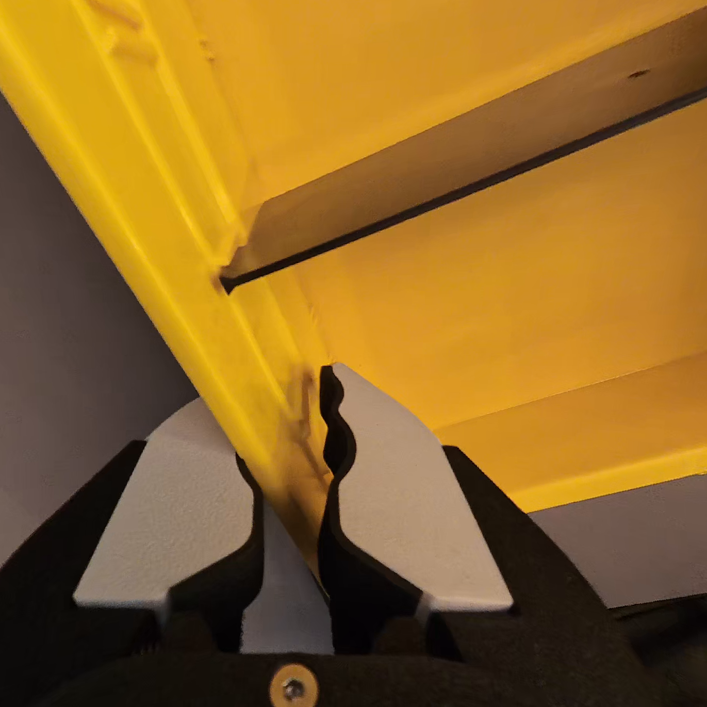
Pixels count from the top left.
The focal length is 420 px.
what depth is the surface at (x=203, y=137) at
In centimeters, please.
Looks like 10.8 cm.
which one closer to camera, the surface at (x=540, y=101) or the surface at (x=159, y=444)?
It's the surface at (x=159, y=444).
87 cm: is the surface at (x=645, y=621) farther than that from the camera?
no
Estimate the distance between the camera and the surface at (x=688, y=626). In centimeters, please.
Maybe 37.6 cm.
